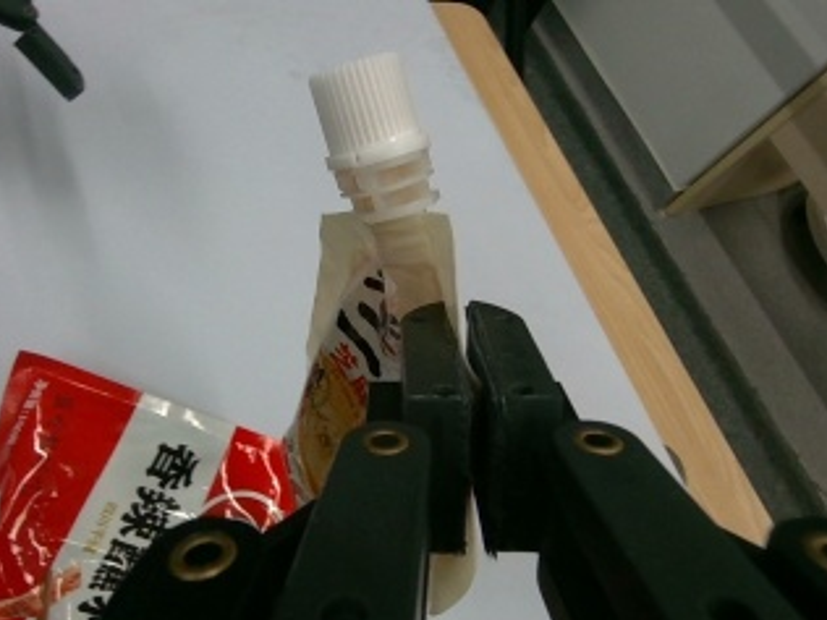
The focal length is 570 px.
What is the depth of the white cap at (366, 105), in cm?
8.7
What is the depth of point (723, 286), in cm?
149.4
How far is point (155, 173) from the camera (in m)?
0.41
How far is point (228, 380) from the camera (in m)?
0.36
